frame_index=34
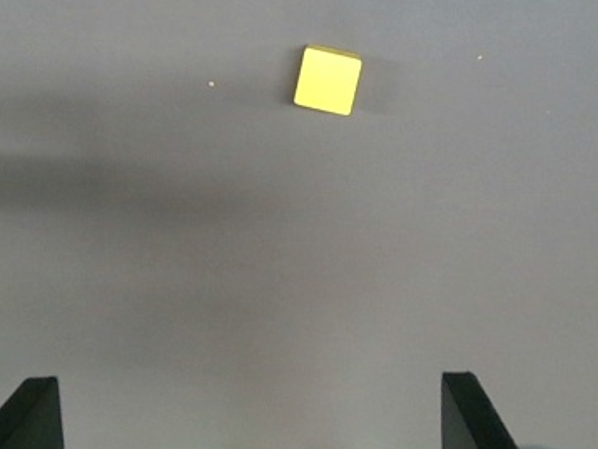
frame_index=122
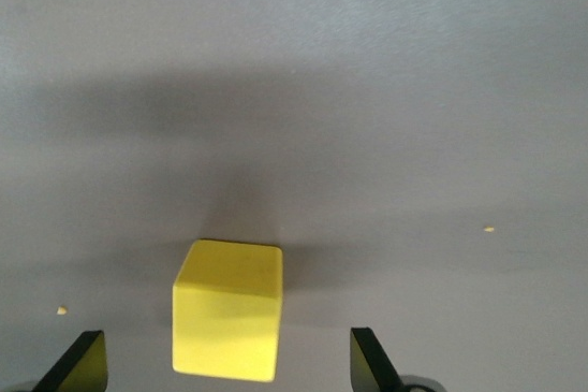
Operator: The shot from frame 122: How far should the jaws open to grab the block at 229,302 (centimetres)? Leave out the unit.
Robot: 5.2
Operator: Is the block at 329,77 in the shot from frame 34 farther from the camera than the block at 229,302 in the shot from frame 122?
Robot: yes
